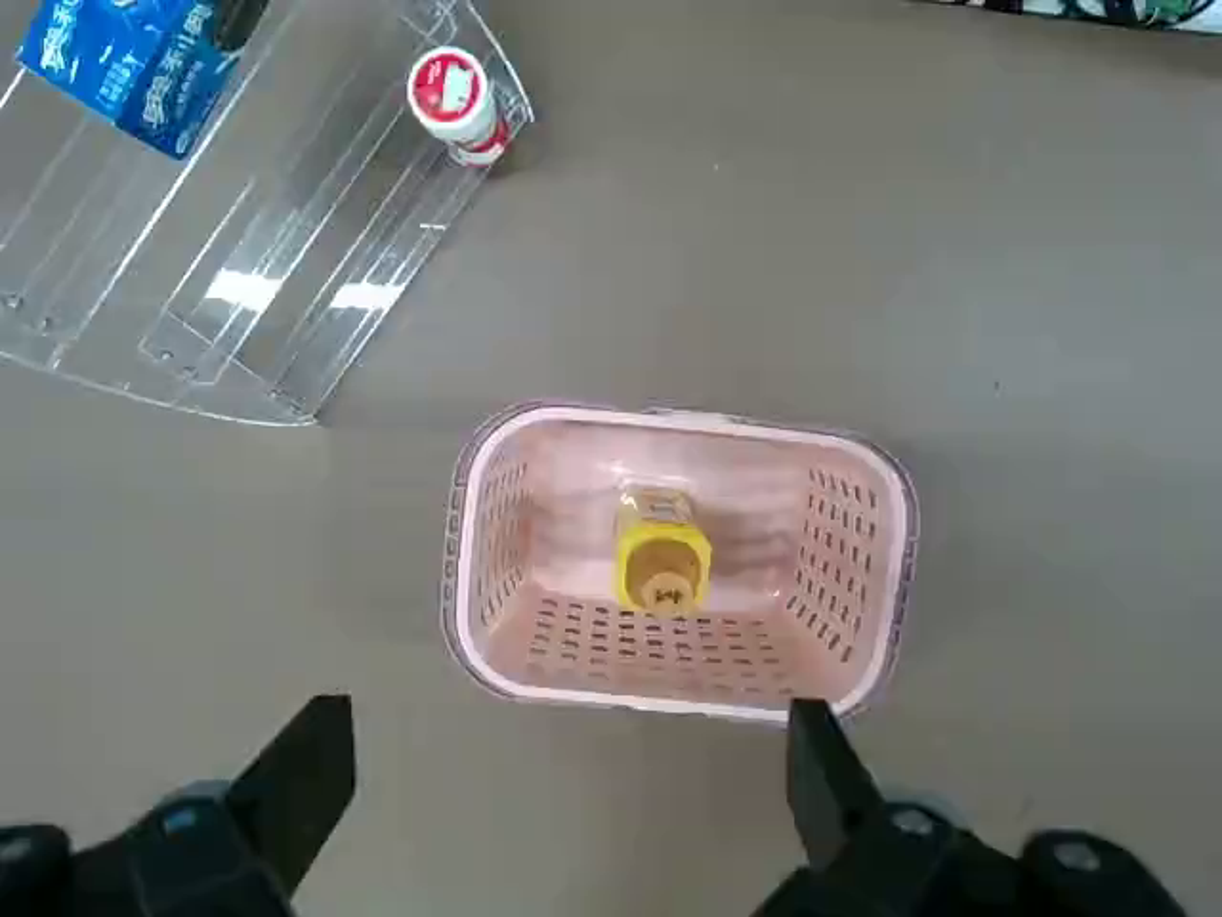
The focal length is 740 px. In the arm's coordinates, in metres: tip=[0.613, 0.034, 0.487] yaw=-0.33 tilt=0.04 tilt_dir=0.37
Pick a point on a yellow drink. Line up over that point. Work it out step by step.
Yellow drink: pixel (661, 554)
Spot straight below the gripper: (598, 470)
Gap right in the picture ≈ 0.041 m
Gap up in the picture ≈ -0.033 m
Picture right, in the arm's axes = (cos(yaw), sin(yaw)) = (cos(-0.33), sin(-0.33)) = (0.946, -0.324)
Picture up, in the arm's axes = (-sin(yaw), cos(yaw)) = (0.324, 0.946)
Move = gap right * picture right + gap up * picture up = 0.041 * (0.946, -0.324) + (-0.033) * (0.324, 0.946) = (0.028, -0.045) m
Goal = tip + move = (0.613, 0.034) + (0.028, -0.045) = (0.641, -0.011) m
Distance to move = sqrt(0.028^2 + (-0.045)^2) = 0.053 m
Already lined up (within 0.02 m)? 0.053 >= 0.02, so no
